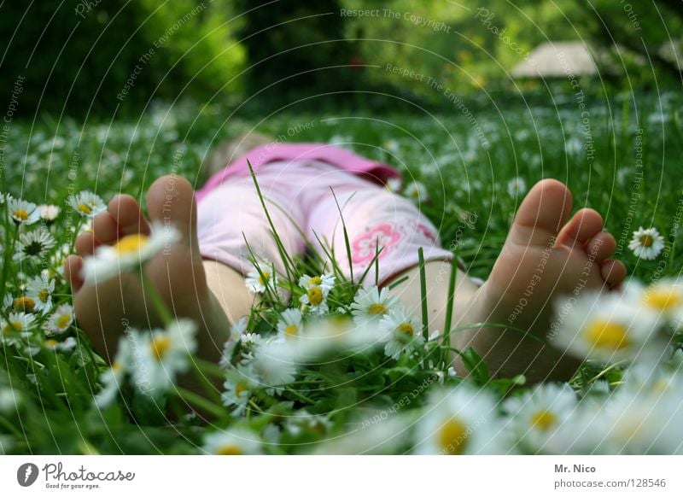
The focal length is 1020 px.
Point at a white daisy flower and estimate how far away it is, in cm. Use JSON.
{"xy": [604, 328], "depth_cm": 21.1}
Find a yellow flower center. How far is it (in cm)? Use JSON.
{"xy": [608, 335], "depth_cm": 21.1}
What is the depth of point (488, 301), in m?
0.231
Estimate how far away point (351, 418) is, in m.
0.204
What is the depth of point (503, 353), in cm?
22.9
